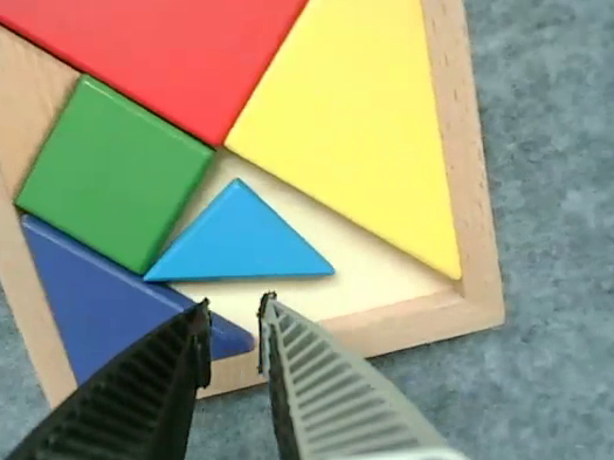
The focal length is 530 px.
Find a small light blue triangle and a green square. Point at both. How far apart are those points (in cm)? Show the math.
Small light blue triangle: pixel (237, 242), depth: about 12.9 cm
Green square: pixel (114, 176), depth: about 12.5 cm
Gap in the image plane: about 3.3 cm
Depth gap = 12.9 - 12.5 = 0.4 cm
Distance = sqrt(gap in the image plane^2 + depth gap^2) = sqrt(3.3^2 + 0.4^2) = 3.3 cm
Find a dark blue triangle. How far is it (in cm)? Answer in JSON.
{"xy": [104, 306], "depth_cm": 13.4}
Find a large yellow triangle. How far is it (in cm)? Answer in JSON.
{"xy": [357, 123], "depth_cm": 12.1}
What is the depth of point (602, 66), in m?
0.13
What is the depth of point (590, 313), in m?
0.14
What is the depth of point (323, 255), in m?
0.14
